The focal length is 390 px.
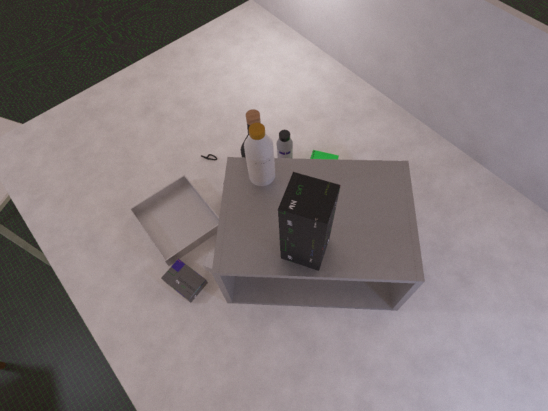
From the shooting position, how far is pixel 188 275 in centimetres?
93.4

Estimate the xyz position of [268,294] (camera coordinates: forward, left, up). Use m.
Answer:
(0.915, 0.012, -0.207)

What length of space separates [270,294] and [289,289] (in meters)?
0.045

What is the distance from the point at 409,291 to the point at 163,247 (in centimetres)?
59.4

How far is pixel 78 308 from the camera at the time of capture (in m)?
0.929

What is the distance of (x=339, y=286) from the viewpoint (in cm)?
91.8

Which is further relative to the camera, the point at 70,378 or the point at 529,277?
the point at 70,378

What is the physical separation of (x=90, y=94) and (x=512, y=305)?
1.334 meters

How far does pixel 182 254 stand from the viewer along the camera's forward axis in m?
0.975

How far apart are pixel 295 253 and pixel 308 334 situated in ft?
0.904

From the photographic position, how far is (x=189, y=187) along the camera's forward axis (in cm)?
108.0

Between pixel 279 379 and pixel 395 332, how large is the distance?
0.277m

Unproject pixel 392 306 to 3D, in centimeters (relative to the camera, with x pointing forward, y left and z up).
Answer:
(89.1, -26.8, -22.9)

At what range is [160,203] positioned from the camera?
105.8 centimetres

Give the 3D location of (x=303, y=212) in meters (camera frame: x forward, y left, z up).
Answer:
(0.570, -0.043, -0.009)

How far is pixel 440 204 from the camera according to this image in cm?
102.9

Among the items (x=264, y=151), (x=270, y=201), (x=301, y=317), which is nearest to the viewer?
(x=264, y=151)

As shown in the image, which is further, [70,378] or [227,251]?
[70,378]

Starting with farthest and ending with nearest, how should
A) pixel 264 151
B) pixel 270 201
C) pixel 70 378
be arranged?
pixel 70 378 > pixel 270 201 > pixel 264 151

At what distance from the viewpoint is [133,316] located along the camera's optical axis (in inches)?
36.06

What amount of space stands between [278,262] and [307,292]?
207mm

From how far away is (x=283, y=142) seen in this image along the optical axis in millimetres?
1016
